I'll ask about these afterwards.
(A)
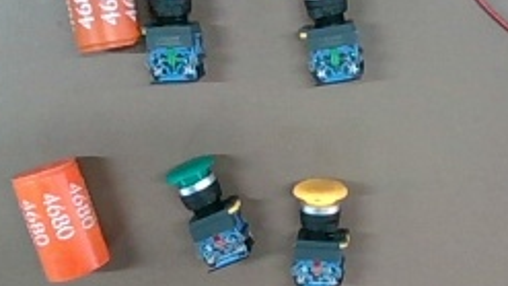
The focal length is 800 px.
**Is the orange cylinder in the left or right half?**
Left

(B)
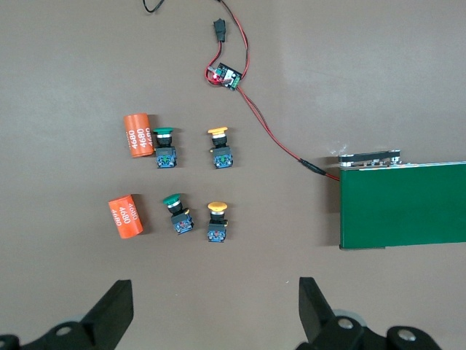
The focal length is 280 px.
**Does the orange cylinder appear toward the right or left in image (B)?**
Left

